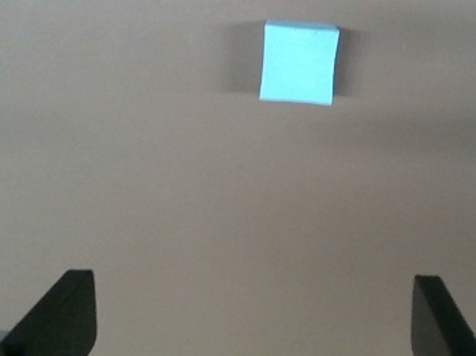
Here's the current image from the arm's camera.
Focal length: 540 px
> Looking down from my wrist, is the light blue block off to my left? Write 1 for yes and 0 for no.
0
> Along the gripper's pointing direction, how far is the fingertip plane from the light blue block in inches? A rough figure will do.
11 inches.
